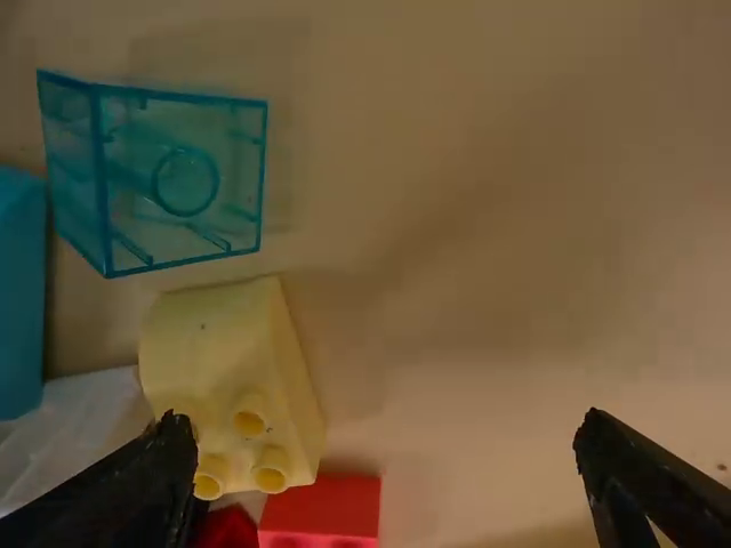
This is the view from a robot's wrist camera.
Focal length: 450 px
Set the gripper width for the pale yellow block at x=230, y=365: how wide is it?
Approx. 1.6 inches
How long is the pale yellow block at x=230, y=365, as best you can tell?
Approx. 2.2 inches
Give the depth of the red block at x=322, y=512 relative to the camera.
Approx. 4.9 inches
